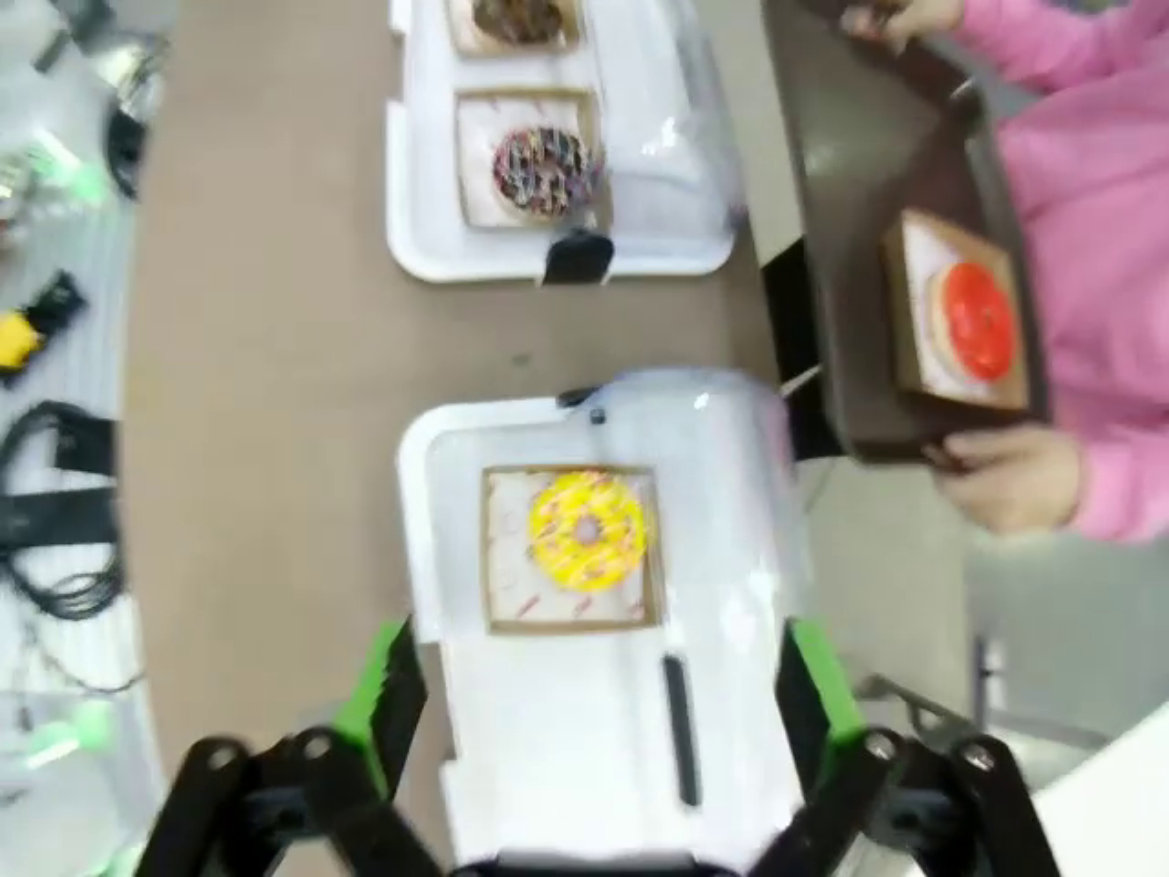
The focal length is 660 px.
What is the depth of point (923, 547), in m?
1.58
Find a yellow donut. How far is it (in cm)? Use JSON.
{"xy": [587, 521], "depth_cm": 50.7}
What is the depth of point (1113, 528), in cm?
38.0
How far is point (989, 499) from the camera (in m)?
0.39
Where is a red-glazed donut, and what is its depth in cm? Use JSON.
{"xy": [976, 306], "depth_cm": 42.6}
